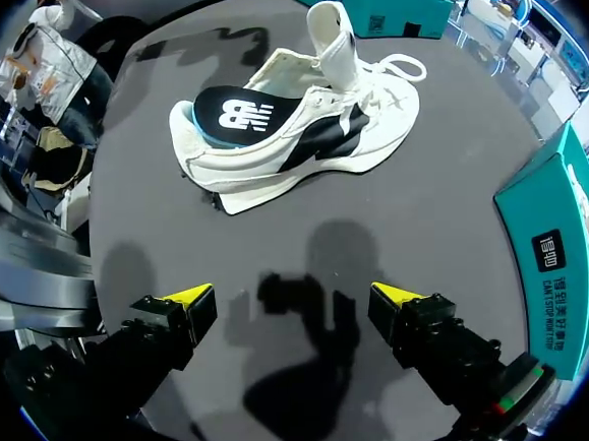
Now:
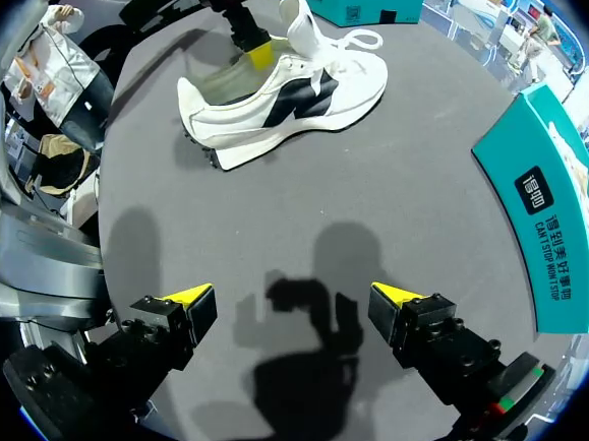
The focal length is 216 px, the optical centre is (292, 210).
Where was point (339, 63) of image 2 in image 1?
[372, 94]
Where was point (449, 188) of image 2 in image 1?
[469, 241]
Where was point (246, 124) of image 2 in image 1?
[257, 170]
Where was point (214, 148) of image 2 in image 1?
[217, 192]
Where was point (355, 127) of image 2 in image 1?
[379, 168]
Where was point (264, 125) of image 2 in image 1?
[280, 170]
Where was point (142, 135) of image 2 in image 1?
[136, 154]
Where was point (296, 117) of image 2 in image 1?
[317, 159]
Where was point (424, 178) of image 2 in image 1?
[447, 231]
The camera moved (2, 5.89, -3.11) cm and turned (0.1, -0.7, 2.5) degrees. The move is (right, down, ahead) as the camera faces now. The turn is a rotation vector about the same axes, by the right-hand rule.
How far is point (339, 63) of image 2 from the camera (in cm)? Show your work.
Same point in image 1: (372, 94)
Lens distortion: too large to triangulate
Estimated depth ≈ 21.5 cm
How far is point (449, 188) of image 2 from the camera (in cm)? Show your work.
Same point in image 1: (469, 241)
Lens distortion: too large to triangulate
Estimated depth ≈ 22.9 cm
